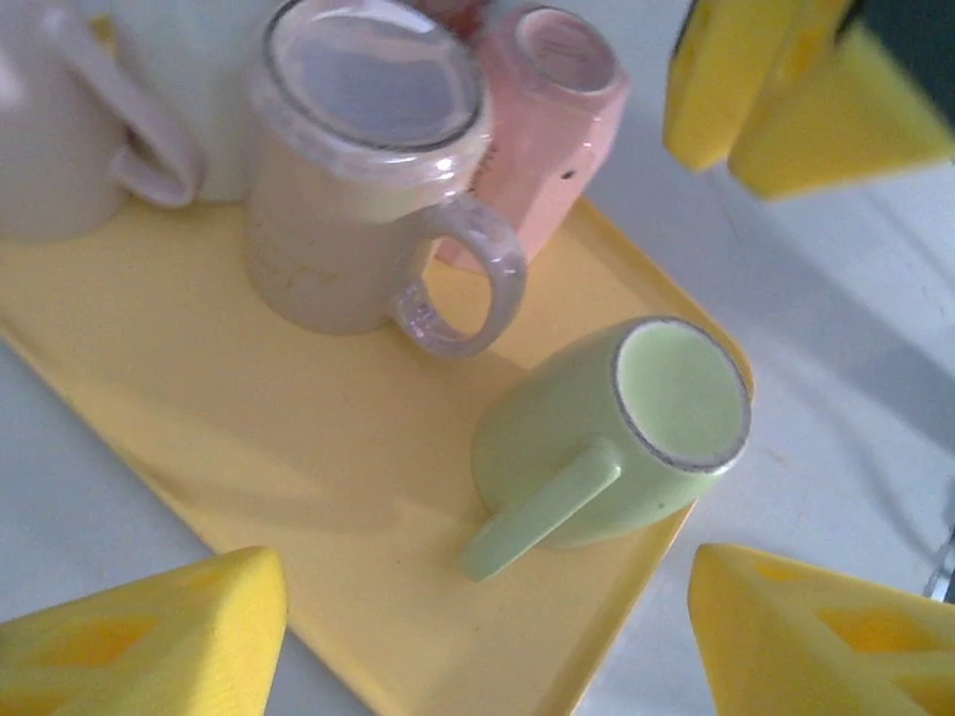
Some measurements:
Query: In a horizontally flipped print of this photo, which half, left or right, should you tell a friend to check for the light green mug?
Result: left
Query: On a centred gripper, which side is a bumper pad against the light green mug least needed, left or right?
Result: left
